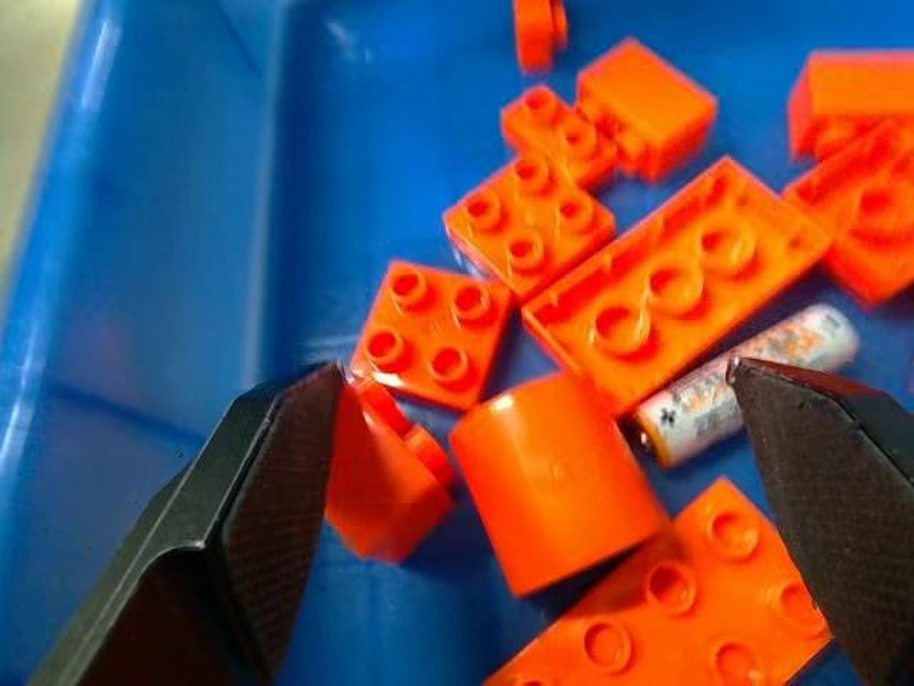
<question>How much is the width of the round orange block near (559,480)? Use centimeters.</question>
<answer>2.9 centimeters.</answer>
